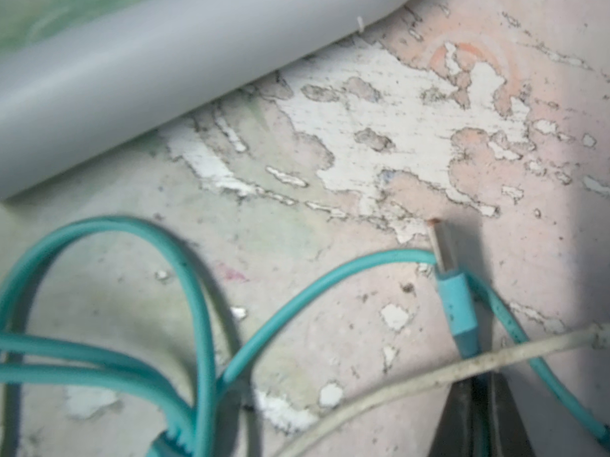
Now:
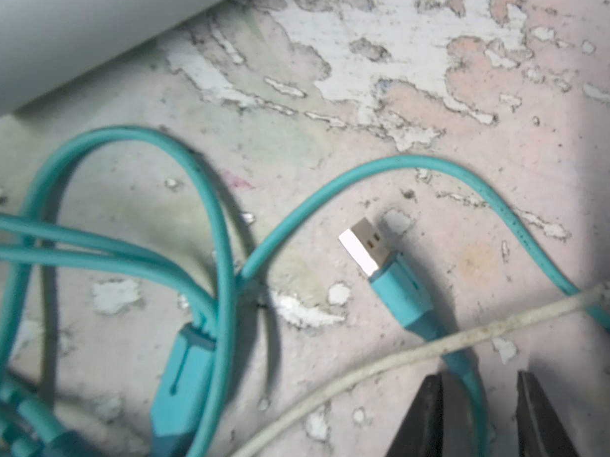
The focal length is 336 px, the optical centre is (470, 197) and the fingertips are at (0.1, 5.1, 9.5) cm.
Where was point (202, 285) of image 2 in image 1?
[182, 391]
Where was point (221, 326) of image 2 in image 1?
[198, 436]
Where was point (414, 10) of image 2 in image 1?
[420, 101]
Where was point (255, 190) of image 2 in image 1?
[249, 283]
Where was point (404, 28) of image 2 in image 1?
[409, 119]
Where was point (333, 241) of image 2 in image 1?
[328, 338]
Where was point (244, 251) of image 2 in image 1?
[229, 351]
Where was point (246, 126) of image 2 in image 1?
[244, 216]
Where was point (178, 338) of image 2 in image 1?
[152, 449]
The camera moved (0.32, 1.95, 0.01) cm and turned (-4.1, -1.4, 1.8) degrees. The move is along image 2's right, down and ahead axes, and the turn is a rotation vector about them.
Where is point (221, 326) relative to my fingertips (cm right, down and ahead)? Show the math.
In image 1: (198, 436)
Lens distortion: small
Without the rotation = (198, 436) rotated by (4.1, 1.4, -1.8) degrees = (230, 405)
Shift in y = 405 - 326 = 79 px
Pixels from centre = 405 - 197 = 208 px
Depth = (focal length * move down - pixels from centre * move ahead) / shift = (336 * 1.95 - 208 * 0.01) / 79 = (655.2 - 2.08) / 79 = 653.12 / 79 = 8.3 cm
Right of the camera: about -6.2 cm
Down from the camera: about 3.0 cm
Offset = (right, down, depth) - fingertips = (-6.2, 3.0, 8.3) - (0.1, 5.1, 9.5) = (-6.3, -2.1, -1.2) cm
Between the fingers? no
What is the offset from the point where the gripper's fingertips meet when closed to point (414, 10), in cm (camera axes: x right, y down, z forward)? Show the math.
In image 1: (420, 101)
Lens distortion: small
Without the rotation = (420, 101) rotated by (4.1, 1.4, -1.8) degrees = (424, 76)
Shift in y = 76 - 10 = 66 px
Pixels from centre = 76 - 197 = -121 px
Depth = (focal length * move down - pixels from centre * move ahead) / shift = (336 * 1.95 - (-121) * 0.01) / 66 = (655.2 - (-1.21)) / 66 = 656.41 / 66 = 9.9 cm
Right of the camera: about -1.7 cm
Down from the camera: about -5.2 cm
Offset = (right, down, depth) - fingertips = (-1.7, -5.2, 9.9) - (0.1, 5.1, 9.5) = (-1.8, -10.3, 0.4) cm
Between the fingers? no
